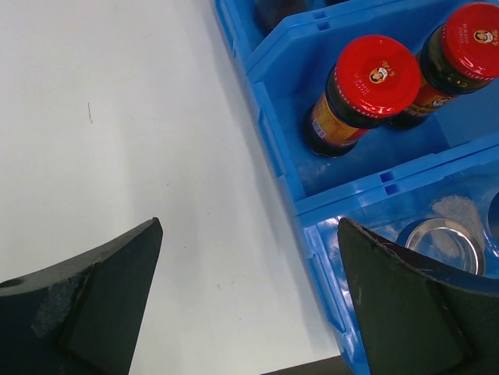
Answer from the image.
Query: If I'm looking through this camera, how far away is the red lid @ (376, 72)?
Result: ~23.2 cm
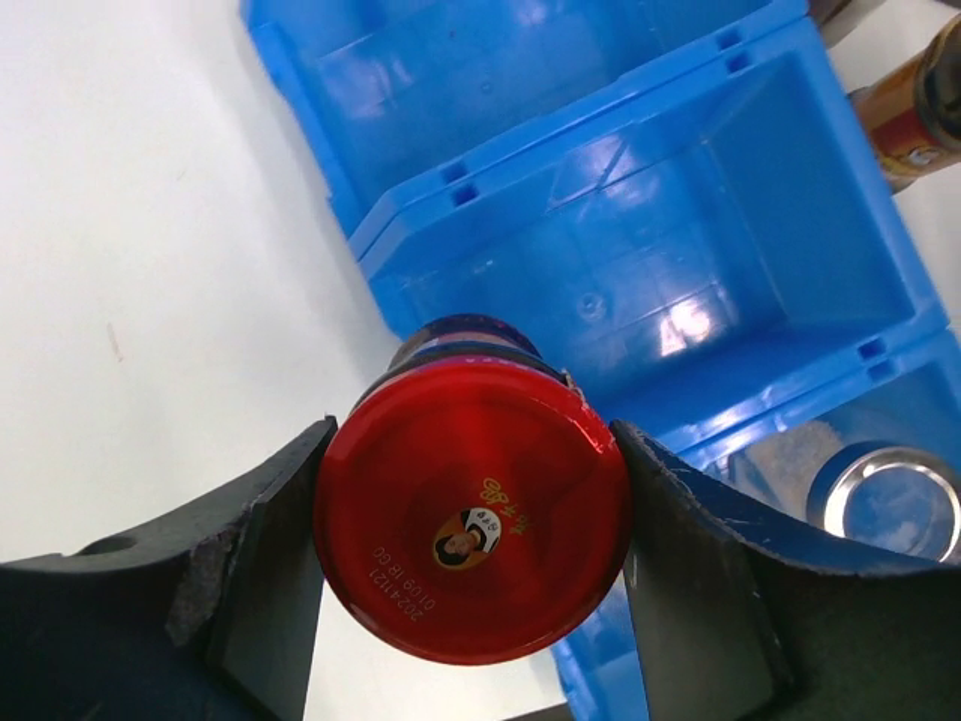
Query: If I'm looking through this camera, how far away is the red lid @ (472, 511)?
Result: ~11.6 cm
